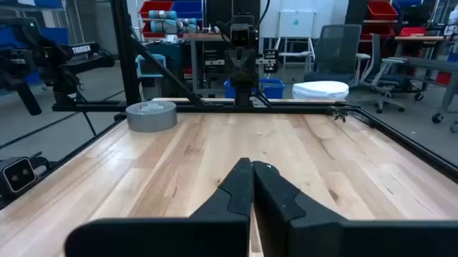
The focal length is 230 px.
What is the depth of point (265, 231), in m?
0.08
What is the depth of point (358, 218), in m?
0.32
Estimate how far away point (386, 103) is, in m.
3.49
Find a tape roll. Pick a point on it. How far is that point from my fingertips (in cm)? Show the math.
Where the fingertips would meet: pixel (252, 169), depth ≈ 10.9 cm
Tape roll: pixel (152, 115), depth ≈ 58.8 cm
Forward = object depth − fingertip depth = 58.8 − 10.9 = 47.9 cm
Right of the fingertips ≈ -20.9 cm
Down from the fingertips ≈ -5.6 cm
Total distance = √(forward² + right² + down²) = √(47.9² + (-20.9)² + (-5.6)²) = 52.6 cm
